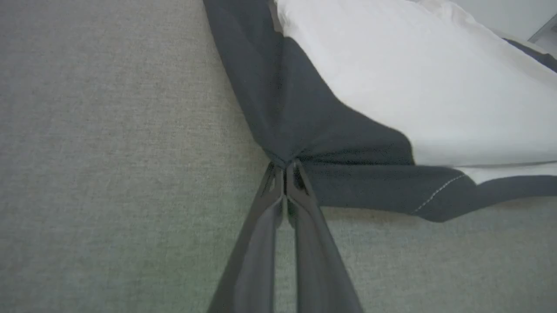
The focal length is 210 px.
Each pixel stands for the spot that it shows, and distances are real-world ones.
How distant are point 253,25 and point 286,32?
0.029m

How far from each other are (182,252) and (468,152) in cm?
21.9

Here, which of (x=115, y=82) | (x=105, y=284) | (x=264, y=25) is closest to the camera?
(x=105, y=284)

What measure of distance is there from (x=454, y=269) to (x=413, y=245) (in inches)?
1.35

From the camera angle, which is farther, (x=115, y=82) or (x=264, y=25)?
(x=264, y=25)

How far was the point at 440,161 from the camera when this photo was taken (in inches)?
6.46

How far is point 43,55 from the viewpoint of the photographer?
0.160m

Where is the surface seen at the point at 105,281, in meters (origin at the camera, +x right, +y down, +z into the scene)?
(-0.091, 0.071, 0.108)

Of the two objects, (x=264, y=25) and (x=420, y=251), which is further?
(x=264, y=25)

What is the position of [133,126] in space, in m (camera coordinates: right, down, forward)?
(-0.098, -0.015, 0.144)

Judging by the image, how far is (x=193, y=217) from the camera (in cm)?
12.7

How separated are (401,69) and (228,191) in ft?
0.609

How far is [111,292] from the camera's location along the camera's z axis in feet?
0.351

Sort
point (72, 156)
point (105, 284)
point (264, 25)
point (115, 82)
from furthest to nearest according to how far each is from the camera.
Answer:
point (264, 25)
point (115, 82)
point (72, 156)
point (105, 284)

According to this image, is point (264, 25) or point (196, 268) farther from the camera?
point (264, 25)

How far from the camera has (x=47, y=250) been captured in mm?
109

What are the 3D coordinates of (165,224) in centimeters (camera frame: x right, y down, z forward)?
(-6.5, 4.5, 12.3)

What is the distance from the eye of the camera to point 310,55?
0.175 meters

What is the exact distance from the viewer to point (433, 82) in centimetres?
19.4

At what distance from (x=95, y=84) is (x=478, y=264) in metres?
0.309

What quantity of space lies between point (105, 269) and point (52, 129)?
0.099m

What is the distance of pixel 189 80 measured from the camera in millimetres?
169

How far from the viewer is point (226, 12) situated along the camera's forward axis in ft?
0.591
